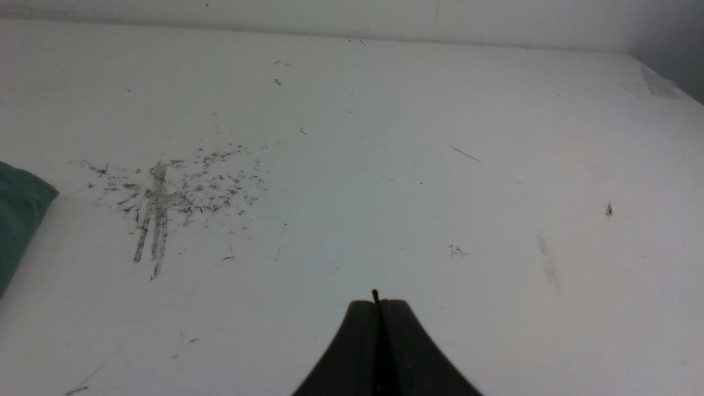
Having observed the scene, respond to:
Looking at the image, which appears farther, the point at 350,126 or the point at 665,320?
the point at 350,126

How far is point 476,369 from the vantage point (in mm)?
274

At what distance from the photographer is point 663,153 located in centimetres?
48.5

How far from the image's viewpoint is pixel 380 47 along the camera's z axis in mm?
716

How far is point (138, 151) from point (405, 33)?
40.6 cm

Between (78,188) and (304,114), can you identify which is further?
(304,114)

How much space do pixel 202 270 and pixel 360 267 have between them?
0.343 ft

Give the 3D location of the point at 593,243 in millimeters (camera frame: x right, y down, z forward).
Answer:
(169, 27, 367)

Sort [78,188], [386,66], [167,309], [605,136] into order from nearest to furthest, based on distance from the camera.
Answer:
[167,309] → [78,188] → [605,136] → [386,66]

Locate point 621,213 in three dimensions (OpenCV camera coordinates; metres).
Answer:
(0.207, 0.005, 0.401)

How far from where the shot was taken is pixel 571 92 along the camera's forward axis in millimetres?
603

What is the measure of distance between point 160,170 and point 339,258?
0.627 ft

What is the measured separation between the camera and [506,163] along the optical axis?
1.513 ft

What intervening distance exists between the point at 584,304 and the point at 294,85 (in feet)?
1.352

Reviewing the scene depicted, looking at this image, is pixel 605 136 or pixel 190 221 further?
pixel 605 136

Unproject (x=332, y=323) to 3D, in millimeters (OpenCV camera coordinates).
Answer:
(-18, 69, 297)

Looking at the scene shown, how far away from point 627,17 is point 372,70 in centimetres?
34.8

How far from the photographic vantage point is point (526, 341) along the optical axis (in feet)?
0.957

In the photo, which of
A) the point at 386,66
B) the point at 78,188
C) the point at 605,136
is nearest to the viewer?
the point at 78,188

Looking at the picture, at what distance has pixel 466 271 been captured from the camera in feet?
1.108

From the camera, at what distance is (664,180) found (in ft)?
1.456

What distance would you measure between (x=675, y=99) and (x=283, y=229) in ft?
1.677

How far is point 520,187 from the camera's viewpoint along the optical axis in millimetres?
426
